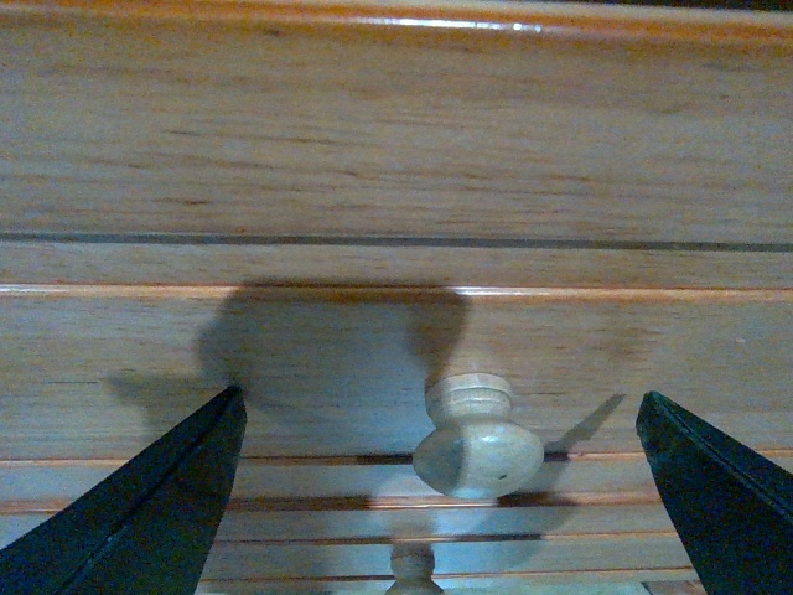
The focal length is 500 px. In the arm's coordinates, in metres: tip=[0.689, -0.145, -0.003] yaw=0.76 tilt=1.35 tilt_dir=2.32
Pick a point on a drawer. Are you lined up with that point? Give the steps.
Drawer: pixel (694, 336)
Where the gripper would land if it went straight down: (439, 408)
Error right in the picture: about 0.046 m
Error up in the picture: about 0.005 m
Picture right, in the arm's axes = (cos(yaw), sin(yaw)) = (cos(0.76), sin(0.76)) = (0.725, 0.689)
Picture up, in the arm's axes = (-sin(yaw), cos(yaw)) = (-0.689, 0.725)
Move = error right * picture right + error up * picture up = 0.046 * (0.725, 0.689) + 0.005 * (-0.689, 0.725) = (0.030, 0.035) m
New position = tip + move = (0.689, -0.145) + (0.030, 0.035) = (0.719, -0.110) m
Length of the move = sqrt(0.030^2 + 0.035^2) = 0.046 m
Lined up (within 0.02 m)? 0.046 >= 0.02, so no
